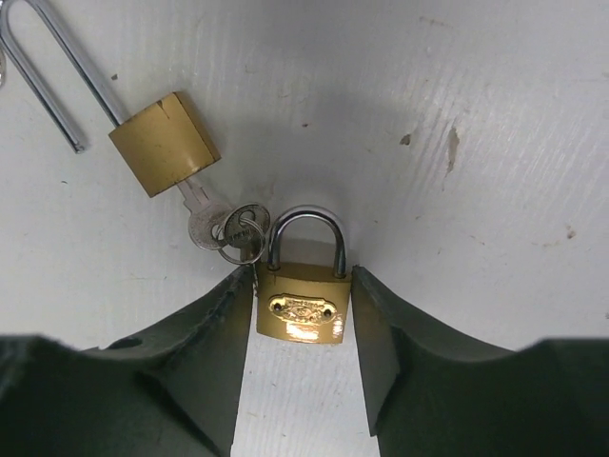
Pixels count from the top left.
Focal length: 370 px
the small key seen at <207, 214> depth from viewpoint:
14.4 centimeters.
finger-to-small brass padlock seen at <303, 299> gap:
1.0 centimeters.
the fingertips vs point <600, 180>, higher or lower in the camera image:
Lower.
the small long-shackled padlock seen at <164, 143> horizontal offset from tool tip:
4.6 centimeters to the left.
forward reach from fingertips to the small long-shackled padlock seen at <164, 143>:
2.0 centimeters.
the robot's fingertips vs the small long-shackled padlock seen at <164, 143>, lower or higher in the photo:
Lower.
